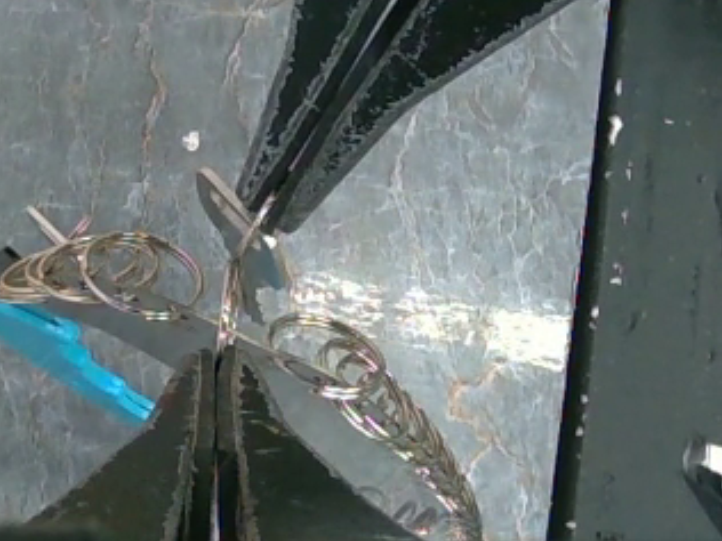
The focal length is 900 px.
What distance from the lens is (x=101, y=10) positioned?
0.318m

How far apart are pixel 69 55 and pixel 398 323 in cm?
15.2

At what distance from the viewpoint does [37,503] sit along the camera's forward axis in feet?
0.921

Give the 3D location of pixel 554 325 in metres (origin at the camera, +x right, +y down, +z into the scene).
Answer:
(0.068, 0.020, 0.338)

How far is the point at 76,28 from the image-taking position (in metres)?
0.314

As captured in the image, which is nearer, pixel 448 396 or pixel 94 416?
pixel 94 416

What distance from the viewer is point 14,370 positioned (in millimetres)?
286

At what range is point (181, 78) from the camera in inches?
12.61

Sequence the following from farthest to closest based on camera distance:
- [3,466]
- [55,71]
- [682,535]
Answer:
[682,535]
[55,71]
[3,466]

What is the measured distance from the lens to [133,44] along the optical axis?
0.318m

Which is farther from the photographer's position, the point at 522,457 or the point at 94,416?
the point at 522,457

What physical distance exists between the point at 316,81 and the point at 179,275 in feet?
0.633

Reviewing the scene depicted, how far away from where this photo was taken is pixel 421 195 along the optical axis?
33.5 cm

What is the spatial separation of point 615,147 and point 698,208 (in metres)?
0.039

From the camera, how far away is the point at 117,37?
0.317 meters

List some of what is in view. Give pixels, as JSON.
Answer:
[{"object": "small flat grey key", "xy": [238, 231]}, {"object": "bright-blue tag", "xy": [65, 357]}]

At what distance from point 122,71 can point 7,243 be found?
0.245 ft

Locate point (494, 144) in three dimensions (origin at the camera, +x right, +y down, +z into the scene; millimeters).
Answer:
(49, -47, 346)
